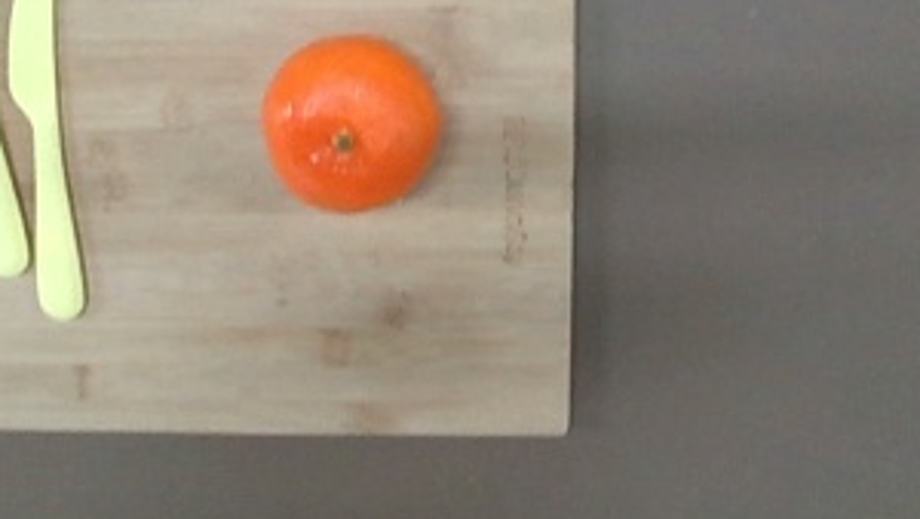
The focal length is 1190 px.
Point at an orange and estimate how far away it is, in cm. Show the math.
Location: (354, 124)
Edge pixels: (331, 37), (374, 207)
Span in the image = sqrt((374 - 331)^2 + (207 - 37)^2) = 175 px
Real span ≈ 7.3 cm
Distance from the camera = focal length * real span / span in the image = 1190 * 7.3 / 175 = 49.6 cm
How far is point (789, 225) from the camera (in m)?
0.557
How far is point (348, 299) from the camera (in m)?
0.559
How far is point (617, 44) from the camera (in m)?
0.542
